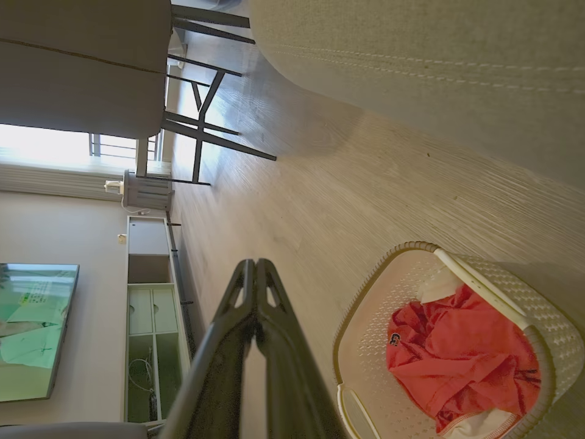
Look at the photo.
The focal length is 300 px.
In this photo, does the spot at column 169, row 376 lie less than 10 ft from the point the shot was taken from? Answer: yes
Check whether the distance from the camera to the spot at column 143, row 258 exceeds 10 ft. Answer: no
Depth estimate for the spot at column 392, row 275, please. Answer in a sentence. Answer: I'd say 1.5 ft.
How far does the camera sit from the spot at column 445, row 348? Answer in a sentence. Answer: I'd say 1.4 ft.
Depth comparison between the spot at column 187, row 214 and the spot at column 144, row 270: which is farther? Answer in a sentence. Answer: I think the spot at column 187, row 214.
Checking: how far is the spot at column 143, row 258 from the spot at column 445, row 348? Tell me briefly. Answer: Roughly 7.5 ft in a straight line.
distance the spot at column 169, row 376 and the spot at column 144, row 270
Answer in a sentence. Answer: It's about 2.9 ft.
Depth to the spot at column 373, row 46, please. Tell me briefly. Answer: Around 0.8 ft.
